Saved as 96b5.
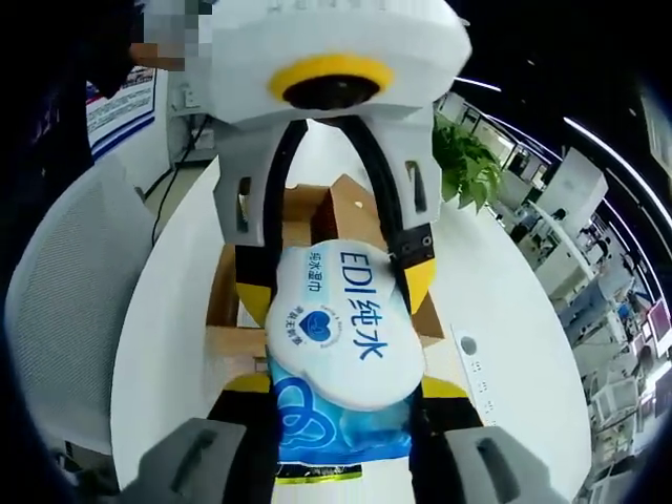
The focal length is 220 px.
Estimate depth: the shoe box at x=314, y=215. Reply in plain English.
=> The depth is 17 inches.
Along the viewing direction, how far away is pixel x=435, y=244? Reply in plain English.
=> Depth: 21 inches.
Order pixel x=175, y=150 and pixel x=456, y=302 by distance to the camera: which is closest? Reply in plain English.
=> That's pixel x=456, y=302.
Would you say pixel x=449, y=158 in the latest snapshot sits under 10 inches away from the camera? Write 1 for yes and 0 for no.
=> 0
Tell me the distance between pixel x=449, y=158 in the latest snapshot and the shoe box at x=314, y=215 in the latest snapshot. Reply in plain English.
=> Best guess: 15 inches.
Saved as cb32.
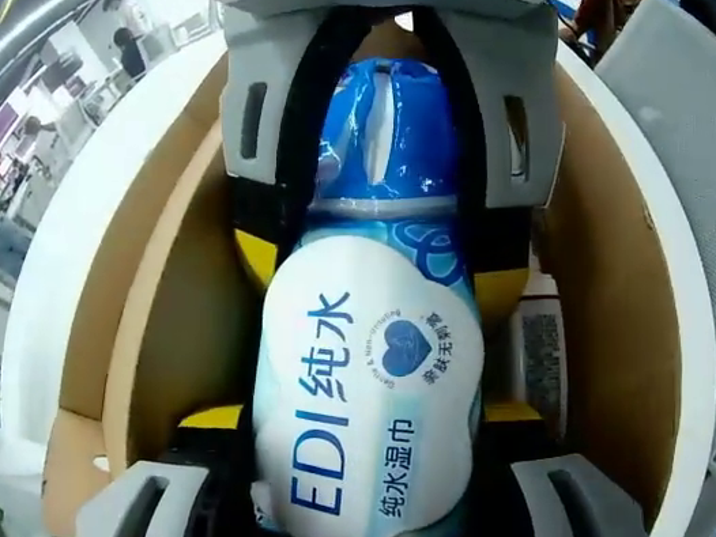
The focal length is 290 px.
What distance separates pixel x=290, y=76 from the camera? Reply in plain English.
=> I'd say 3 inches.
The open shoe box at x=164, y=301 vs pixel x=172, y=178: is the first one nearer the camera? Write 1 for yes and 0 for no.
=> 1
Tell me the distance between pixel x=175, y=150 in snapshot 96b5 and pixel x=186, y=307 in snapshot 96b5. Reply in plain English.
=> approx 100 inches
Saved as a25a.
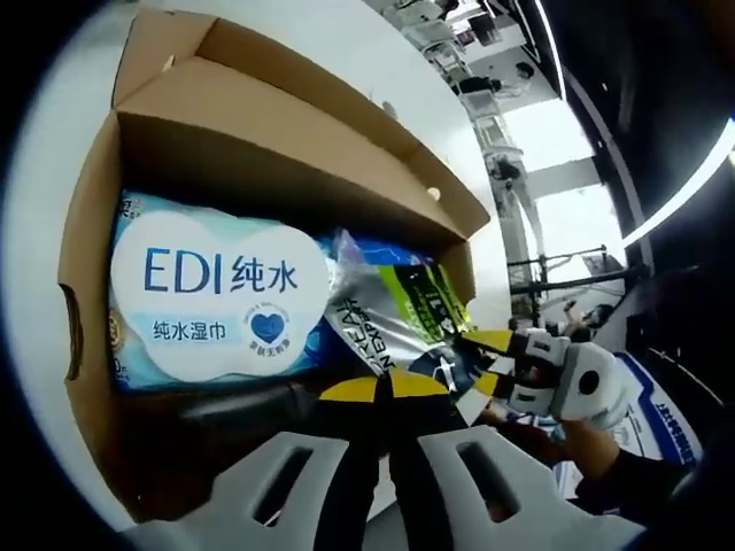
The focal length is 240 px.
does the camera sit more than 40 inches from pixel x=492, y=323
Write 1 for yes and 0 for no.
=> 0
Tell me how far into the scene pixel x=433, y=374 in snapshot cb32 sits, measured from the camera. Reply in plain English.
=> Close to 3 inches.
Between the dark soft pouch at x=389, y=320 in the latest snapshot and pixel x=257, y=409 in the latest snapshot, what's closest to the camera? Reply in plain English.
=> Going with pixel x=257, y=409 in the latest snapshot.
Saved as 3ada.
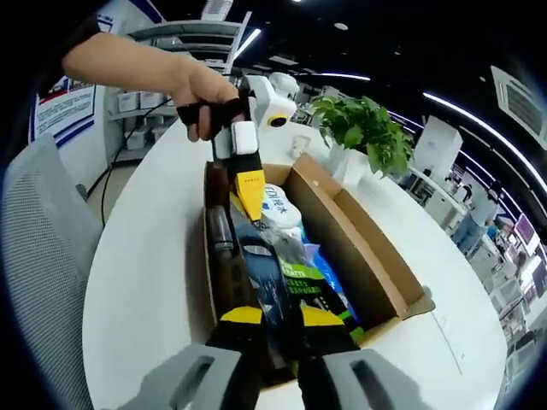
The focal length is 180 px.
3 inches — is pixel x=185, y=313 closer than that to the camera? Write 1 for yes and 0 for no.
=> 0
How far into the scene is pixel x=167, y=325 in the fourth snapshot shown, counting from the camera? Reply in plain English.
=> Maybe 6 inches.
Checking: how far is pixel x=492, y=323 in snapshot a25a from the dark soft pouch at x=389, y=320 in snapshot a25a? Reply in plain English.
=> Approximately 21 inches.
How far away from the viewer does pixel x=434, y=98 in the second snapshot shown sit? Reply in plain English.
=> Close to 5 inches.
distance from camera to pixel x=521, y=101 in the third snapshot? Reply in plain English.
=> About 152 inches.
